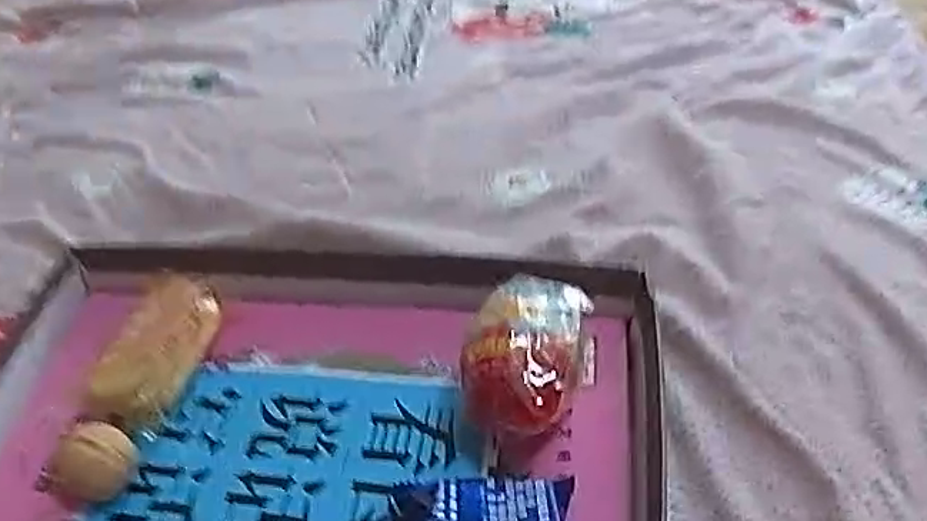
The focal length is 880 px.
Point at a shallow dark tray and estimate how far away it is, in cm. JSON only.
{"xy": [653, 477], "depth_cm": 31.9}
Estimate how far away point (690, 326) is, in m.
0.403
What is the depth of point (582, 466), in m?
0.352
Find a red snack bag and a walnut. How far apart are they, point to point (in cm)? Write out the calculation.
Red snack bag: at (527, 356), depth ≈ 34.0 cm
Walnut: at (92, 456), depth ≈ 35.5 cm
Gap across the image ≈ 18.4 cm
Depth gap = 35.5 − 34.0 = 1.5 cm
Distance = √(gap across the image² + depth gap²) = √(18.4² + 1.5²) = 18.5 cm
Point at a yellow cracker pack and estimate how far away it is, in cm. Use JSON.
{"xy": [156, 346], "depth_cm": 39.6}
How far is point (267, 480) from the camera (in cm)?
36.4
